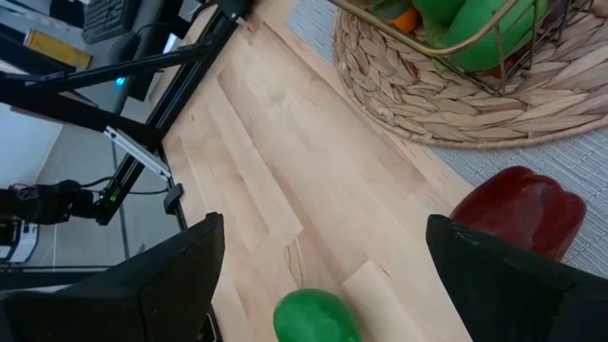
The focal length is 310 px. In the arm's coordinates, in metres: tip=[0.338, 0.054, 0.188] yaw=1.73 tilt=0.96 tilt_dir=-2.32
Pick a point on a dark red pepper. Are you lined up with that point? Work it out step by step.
Dark red pepper: at (520, 208)
Where the gripper would land, going straight down: (470, 258)
Gap right in the picture ≈ 0.044 m
Gap up in the picture ≈ 0.024 m
Picture right, in the arm's axes = (cos(yaw), sin(yaw)) = (cos(1.73), sin(1.73)) = (-0.159, 0.987)
Picture up, in the arm's axes = (-sin(yaw), cos(yaw)) = (-0.987, -0.159)
Move = gap right * picture right + gap up * picture up = 0.044 * (-0.159, 0.987) + 0.024 * (-0.987, -0.159) = (-0.031, 0.040) m
Target = tip + move = (0.338, 0.054) + (-0.031, 0.040) = (0.307, 0.094) m
Length of the move = sqrt((-0.031)^2 + 0.040^2) = 0.051 m
Lined up (within 0.02 m)? 0.051 >= 0.02, so no
